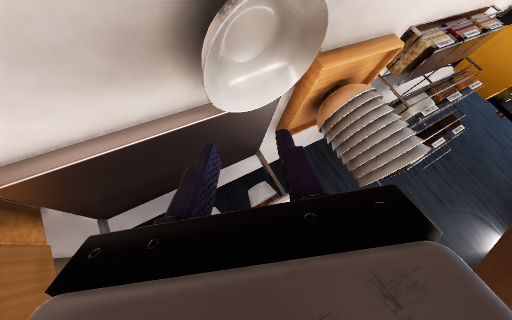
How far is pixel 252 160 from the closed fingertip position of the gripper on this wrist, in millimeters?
571

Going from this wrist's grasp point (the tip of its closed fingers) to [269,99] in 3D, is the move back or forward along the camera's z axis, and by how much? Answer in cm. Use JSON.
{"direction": "forward", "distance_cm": 13.8}

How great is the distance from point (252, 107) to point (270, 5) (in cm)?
11.9

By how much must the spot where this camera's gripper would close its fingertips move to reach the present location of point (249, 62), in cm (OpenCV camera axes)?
(-0.2, -12.3, 11.0)

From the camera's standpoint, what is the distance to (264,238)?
0.056 m

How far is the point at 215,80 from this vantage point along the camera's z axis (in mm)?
237

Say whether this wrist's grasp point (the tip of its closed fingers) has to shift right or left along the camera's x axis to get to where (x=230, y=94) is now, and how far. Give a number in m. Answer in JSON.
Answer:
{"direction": "left", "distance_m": 0.028}

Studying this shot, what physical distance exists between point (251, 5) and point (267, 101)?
0.388 ft

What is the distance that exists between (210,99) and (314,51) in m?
0.146

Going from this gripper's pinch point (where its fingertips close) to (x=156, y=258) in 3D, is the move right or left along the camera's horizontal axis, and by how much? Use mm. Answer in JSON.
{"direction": "left", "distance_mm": 23}

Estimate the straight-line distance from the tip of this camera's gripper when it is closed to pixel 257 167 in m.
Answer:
0.697

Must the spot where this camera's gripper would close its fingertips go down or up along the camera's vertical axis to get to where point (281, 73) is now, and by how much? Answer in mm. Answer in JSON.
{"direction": "up", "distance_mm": 116}

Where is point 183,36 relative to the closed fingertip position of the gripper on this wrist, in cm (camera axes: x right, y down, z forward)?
(-7.2, -12.5, 5.8)

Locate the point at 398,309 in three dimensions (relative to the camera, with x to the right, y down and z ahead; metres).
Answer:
(0.027, 0.028, 0.037)

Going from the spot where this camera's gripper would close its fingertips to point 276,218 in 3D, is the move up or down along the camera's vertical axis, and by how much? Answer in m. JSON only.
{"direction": "down", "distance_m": 0.028}

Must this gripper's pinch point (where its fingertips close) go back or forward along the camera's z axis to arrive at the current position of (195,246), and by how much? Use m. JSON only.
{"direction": "back", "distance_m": 0.094}

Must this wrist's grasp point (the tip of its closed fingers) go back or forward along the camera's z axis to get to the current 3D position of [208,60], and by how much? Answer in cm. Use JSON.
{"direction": "forward", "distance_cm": 5.9}

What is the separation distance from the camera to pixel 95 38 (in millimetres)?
173

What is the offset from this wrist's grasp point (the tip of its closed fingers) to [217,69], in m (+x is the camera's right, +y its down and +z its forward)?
(-0.040, -0.101, 0.085)

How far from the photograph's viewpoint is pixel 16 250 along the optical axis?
0.262 metres
